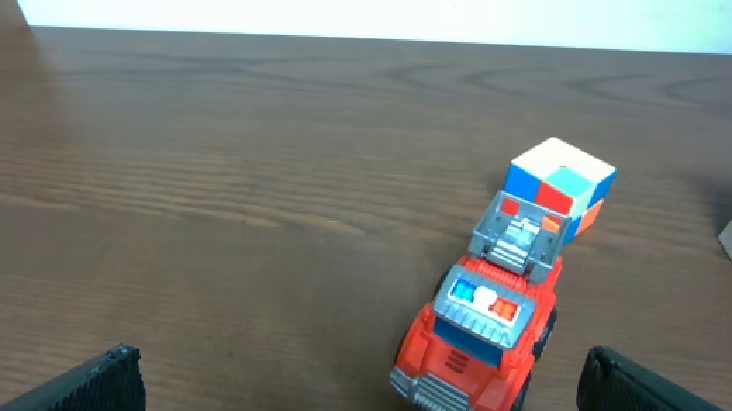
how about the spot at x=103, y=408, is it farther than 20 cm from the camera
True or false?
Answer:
false
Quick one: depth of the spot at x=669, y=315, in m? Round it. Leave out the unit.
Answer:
0.28
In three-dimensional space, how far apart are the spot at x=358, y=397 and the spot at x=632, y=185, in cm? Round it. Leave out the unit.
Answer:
28
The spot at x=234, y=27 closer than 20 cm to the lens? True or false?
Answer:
false
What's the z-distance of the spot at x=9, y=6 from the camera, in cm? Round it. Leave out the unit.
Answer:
60
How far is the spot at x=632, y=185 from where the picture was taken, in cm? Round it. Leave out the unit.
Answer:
37
